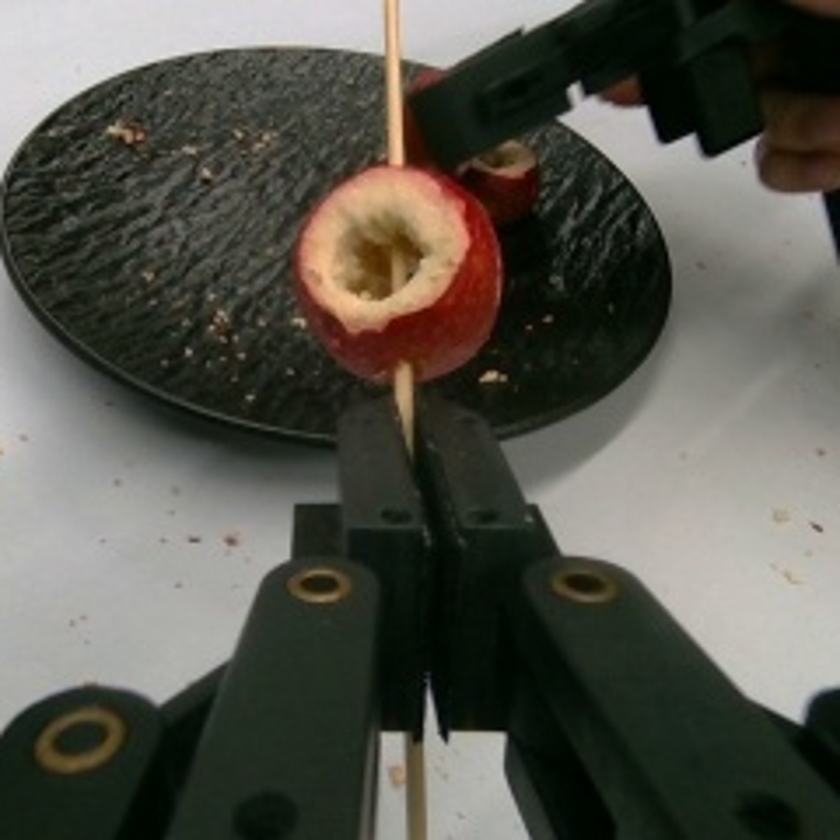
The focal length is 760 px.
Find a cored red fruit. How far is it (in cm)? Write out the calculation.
Location: (404, 211)
Opposite edges: (295, 274), (498, 274)
Apparent span = 498 − 295 = 203 px
Actual span ≈ 2.6 cm
Depth = focal length × actual span / apparent span = 760 × 2.6 / 203 = 9.7 cm
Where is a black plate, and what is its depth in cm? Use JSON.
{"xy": [152, 218], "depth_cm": 23.8}
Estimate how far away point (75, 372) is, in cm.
21.0
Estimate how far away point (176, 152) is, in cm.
26.6
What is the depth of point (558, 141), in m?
0.284
